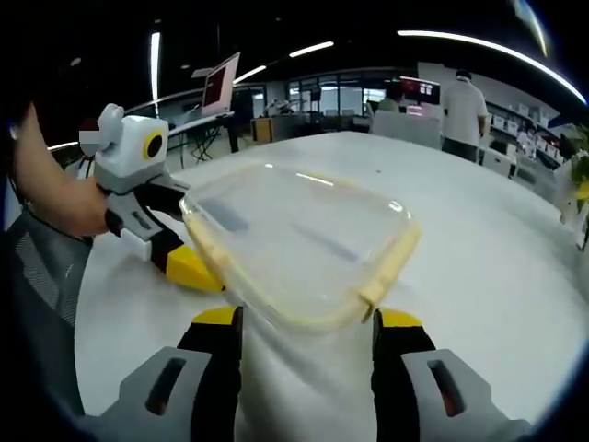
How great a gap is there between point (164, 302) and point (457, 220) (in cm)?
37.6

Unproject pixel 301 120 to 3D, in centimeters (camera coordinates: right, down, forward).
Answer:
(0.1, -266.6, 452.5)

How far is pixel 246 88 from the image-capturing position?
4.714 m

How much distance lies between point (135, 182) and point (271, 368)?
0.644 feet

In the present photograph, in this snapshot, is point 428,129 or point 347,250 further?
point 428,129

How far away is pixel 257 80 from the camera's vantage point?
15.432 ft

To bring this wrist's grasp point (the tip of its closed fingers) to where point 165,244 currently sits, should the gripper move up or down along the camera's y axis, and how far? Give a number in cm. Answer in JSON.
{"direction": "up", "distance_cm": 4.0}

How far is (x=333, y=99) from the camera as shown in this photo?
4.502m

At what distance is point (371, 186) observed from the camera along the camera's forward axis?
1.053 ft

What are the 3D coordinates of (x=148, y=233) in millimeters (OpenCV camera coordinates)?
(-118, 7, 117)

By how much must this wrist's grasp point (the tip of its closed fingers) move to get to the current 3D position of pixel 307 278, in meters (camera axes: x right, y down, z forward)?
(-0.007, -0.015, 0.012)

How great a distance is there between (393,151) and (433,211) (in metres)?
0.410

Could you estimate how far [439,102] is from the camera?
193.1cm

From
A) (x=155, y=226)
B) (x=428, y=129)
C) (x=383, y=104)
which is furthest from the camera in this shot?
(x=383, y=104)

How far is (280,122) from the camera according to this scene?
14.735ft

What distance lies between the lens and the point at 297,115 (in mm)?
4460

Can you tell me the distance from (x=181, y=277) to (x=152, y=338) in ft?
0.218

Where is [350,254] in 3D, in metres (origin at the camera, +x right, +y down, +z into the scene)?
(0.040, 0.025, 0.157)

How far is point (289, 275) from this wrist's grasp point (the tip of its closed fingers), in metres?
0.030

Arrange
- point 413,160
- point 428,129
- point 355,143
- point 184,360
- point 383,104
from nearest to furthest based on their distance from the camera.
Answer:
1. point 184,360
2. point 413,160
3. point 355,143
4. point 428,129
5. point 383,104

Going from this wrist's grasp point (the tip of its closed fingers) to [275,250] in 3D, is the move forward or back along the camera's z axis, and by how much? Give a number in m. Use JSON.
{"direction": "forward", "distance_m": 0.040}

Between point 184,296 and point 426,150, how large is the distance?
2.878 ft

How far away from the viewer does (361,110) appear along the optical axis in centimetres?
427.0

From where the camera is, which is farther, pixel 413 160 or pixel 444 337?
pixel 413 160

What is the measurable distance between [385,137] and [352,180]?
68.3 cm

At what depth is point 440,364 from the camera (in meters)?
0.045
